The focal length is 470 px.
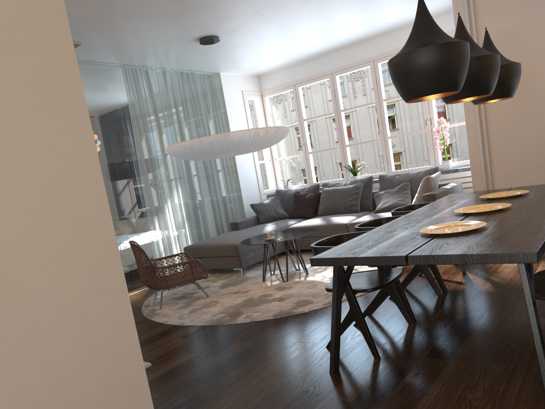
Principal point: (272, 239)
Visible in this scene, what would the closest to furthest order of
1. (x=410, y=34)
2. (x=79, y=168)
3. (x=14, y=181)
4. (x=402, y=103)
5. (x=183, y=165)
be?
(x=14, y=181) < (x=79, y=168) < (x=410, y=34) < (x=183, y=165) < (x=402, y=103)

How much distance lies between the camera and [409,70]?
7.76 ft

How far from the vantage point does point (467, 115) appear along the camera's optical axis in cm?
523

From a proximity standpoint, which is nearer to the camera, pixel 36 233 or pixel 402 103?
pixel 36 233

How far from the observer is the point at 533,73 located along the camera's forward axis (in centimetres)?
478

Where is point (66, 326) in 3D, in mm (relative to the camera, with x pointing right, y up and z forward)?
(-381, -160, 870)

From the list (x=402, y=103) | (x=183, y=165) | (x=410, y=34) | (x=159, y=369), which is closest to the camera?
(x=410, y=34)

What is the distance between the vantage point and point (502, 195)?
3741 mm

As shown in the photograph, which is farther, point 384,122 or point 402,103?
point 402,103

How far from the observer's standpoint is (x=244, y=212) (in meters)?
7.49

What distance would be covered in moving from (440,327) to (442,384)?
2.57 feet

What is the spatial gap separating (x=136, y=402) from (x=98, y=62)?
18.0ft

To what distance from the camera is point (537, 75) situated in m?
4.76

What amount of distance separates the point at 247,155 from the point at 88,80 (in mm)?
2803

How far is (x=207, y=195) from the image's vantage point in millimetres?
6869

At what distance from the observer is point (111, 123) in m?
5.67

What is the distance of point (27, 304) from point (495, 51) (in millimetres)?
3691

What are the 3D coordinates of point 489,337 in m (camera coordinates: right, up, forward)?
(1.28, -0.58, 2.77)

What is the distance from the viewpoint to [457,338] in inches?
111

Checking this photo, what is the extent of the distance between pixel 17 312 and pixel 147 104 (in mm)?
5743

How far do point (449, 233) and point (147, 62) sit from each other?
479 cm

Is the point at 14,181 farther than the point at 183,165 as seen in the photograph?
No

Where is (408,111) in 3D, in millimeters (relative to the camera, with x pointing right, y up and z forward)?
(17231, 16321, 59639)
